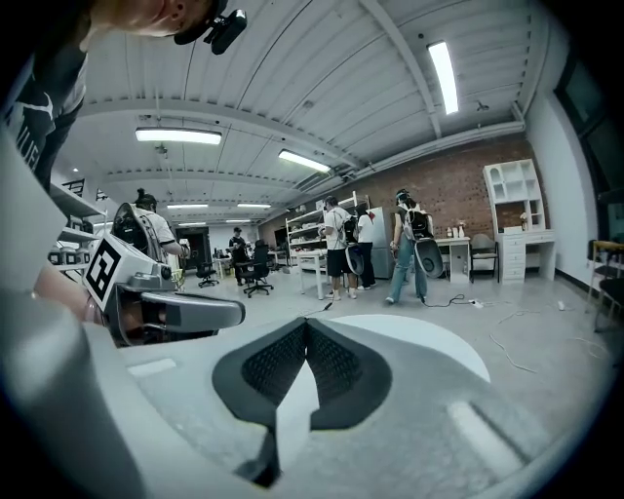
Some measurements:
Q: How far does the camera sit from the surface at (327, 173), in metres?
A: I'd estimate 3.598 m.
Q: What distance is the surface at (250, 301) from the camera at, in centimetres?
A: Estimated at 255.2 cm.
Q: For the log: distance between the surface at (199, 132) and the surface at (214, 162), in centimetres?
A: Around 139.5 cm, point to point.
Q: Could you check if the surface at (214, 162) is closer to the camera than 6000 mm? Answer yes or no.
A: yes
